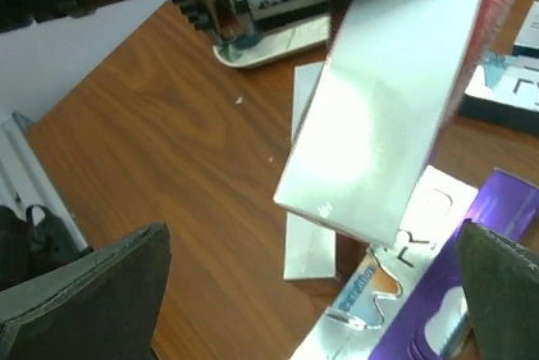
Straight-line range from the fingertips to the purple box near column 426, row 335: 21 centimeters.
